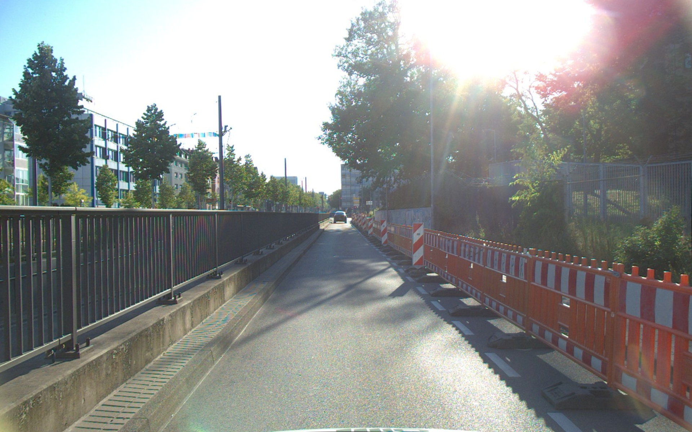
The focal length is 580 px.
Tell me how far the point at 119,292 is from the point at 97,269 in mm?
447

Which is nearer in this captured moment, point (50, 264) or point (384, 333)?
point (50, 264)

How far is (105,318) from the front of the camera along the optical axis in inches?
183

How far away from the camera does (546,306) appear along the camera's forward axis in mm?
6627

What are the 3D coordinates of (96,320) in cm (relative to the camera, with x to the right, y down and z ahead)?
(-197, 80, 449)

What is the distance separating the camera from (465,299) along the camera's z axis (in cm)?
1084

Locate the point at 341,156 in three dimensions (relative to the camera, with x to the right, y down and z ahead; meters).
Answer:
(-1.10, -6.00, 64.93)

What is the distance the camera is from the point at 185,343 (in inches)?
243

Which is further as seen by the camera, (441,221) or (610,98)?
(610,98)

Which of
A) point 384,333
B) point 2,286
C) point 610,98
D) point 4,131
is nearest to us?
point 2,286

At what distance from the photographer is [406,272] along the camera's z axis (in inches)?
599

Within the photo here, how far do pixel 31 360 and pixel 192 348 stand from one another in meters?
2.63

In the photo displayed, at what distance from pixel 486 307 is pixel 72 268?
651 centimetres

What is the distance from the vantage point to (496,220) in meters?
23.8

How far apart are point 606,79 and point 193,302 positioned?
3468 centimetres

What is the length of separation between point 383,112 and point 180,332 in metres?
45.8

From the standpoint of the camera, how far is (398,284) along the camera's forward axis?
1297 cm

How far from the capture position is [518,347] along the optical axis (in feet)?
22.4

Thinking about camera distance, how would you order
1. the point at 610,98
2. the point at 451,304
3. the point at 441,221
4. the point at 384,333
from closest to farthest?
the point at 384,333 → the point at 451,304 → the point at 441,221 → the point at 610,98

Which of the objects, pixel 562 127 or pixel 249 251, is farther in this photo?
pixel 562 127

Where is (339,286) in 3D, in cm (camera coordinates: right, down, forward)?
(-26, 152, 1257)

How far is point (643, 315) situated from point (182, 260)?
5010 mm

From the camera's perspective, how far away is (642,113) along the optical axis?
35.1 metres
